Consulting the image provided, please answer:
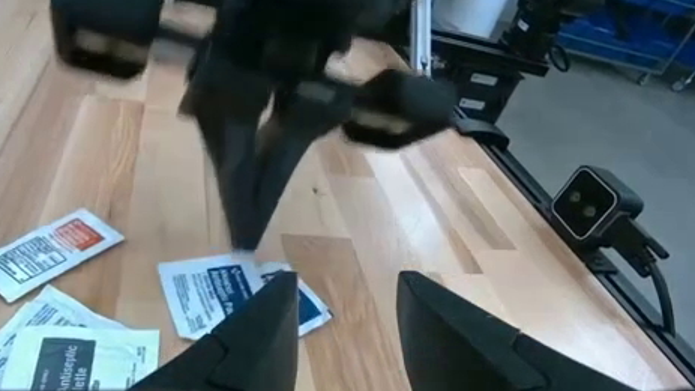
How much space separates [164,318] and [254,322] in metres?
0.16

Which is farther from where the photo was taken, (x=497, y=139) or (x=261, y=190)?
(x=497, y=139)

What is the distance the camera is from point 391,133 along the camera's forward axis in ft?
0.84

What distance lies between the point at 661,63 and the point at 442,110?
4.99 m

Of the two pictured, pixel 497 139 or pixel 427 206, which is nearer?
pixel 427 206

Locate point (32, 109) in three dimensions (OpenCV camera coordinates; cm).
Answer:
(-21.6, -5.9, 31.6)

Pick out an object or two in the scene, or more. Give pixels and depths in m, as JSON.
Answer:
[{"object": "white-and-blue packet", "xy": [210, 295], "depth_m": 0.235}]

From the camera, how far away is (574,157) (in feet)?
9.01

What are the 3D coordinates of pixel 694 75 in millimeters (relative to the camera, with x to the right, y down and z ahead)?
(2993, -1030, 4489)

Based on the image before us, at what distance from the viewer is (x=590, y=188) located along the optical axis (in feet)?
1.22

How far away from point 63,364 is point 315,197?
0.625 ft

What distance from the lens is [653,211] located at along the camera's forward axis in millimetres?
2491

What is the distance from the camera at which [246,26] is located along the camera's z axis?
0.663 feet

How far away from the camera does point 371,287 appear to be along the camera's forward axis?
0.28m

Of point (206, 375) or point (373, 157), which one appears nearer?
point (206, 375)

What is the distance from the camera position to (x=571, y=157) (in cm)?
273.2

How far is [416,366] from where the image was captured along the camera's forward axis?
9.3 cm
